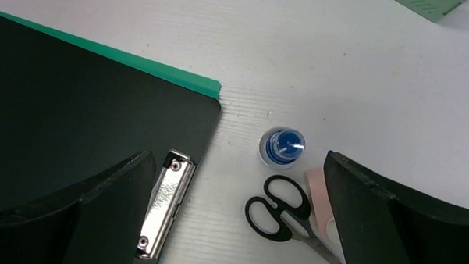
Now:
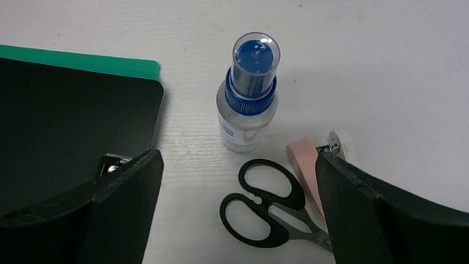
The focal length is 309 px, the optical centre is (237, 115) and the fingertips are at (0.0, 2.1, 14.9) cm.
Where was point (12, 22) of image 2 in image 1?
[115, 27]
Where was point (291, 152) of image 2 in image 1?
[306, 177]
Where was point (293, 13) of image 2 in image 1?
[337, 60]
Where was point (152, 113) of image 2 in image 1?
[209, 125]
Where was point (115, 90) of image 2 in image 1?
[184, 101]
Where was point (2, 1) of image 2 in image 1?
[110, 8]
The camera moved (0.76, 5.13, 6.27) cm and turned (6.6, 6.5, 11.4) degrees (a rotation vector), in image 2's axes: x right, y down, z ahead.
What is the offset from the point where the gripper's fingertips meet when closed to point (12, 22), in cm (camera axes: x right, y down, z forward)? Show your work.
In image 1: (115, 27)
Lens distortion: small
Without the rotation = (115, 27) rotated by (-6.6, -6.5, -11.4) degrees = (63, 90)
Parallax in y = 90 - 22 = 68 px
Pixels from centre = 90 - 115 = -25 px
Depth = (focal length * move down - pixels from centre * move ahead) / parallax = (309 * 5.13 - (-25) * 6.27) / 68 = (1585.17 - (-156.75)) / 68 = 1741.92 / 68 = 25.6 cm
Right of the camera ≈ -18.9 cm
Down from the camera ≈ -7.9 cm
Offset = (right, down, depth) - fingertips = (-18.9, -7.9, 25.6) - (0.0, 2.1, 14.9) = (-18.9, -10.0, 10.7) cm
If I closed now, would that point be between the fingertips? no
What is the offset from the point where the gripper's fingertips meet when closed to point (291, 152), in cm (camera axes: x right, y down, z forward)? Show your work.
In image 1: (306, 177)
Lens distortion: small
Without the rotation = (306, 177) rotated by (-6.6, -6.5, -11.4) degrees = (286, 201)
Parallax in y = 201 - 152 = 49 px
Pixels from centre = 201 - 115 = 86 px
Depth = (focal length * move down - pixels from centre * move ahead) / parallax = (309 * 5.13 - 86 * 6.27) / 49 = (1585.17 - 539.22) / 49 = 1045.95 / 49 = 21.3 cm
Right of the camera = (x - centre x) * depth / focal length = (291 - 237) * 21.3 / 309 = 3.7 cm
Down from the camera = (y - centre y) * depth / focal length = (152 - 115) * 21.3 / 309 = 2.6 cm
Offset = (right, down, depth) - fingertips = (3.7, 2.6, 21.3) - (0.0, 2.1, 14.9) = (3.7, 0.5, 6.4) cm
If I closed now, would that point be between the fingertips? no
